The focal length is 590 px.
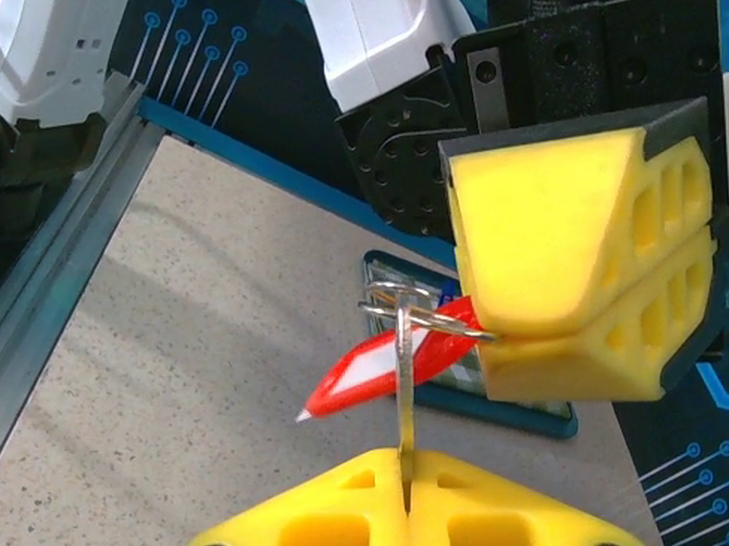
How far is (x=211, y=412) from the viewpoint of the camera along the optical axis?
493 mm

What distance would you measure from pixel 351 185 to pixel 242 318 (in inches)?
13.01

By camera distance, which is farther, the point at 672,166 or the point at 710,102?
the point at 710,102

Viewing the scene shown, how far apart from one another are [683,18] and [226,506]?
0.43m

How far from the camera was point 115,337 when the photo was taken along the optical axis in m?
0.49

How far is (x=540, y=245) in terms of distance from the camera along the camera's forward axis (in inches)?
3.49

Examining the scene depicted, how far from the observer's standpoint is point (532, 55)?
14.5 centimetres

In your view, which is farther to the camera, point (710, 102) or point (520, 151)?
point (710, 102)

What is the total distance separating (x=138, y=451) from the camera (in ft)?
1.45

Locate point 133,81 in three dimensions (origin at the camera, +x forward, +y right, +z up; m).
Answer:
(0.740, -0.286, 0.239)

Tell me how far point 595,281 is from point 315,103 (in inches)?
28.24

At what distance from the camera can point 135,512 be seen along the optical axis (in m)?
0.41

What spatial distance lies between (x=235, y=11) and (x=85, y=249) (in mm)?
333

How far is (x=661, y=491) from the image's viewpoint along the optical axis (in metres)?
0.72

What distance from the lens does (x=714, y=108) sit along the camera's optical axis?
128 mm

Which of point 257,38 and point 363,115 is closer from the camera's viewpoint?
point 363,115

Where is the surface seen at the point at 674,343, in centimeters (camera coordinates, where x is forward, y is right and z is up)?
(10.9, 6.0, -1.4)
